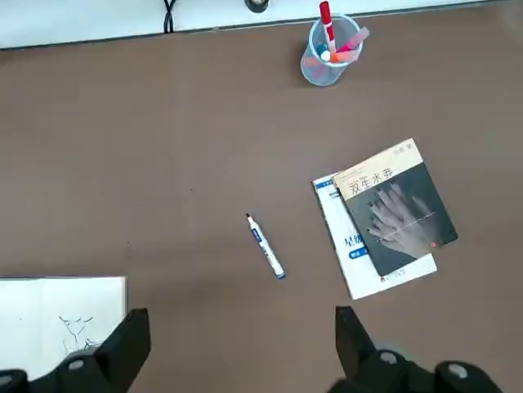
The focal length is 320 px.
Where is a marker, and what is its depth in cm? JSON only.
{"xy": [260, 237], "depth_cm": 59.4}
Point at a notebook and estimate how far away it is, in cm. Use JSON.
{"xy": [396, 209], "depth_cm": 59.0}
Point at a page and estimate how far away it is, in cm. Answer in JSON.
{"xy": [20, 295], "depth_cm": 57.7}
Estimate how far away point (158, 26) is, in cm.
60.9
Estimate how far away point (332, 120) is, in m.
0.615
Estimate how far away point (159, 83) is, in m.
0.607
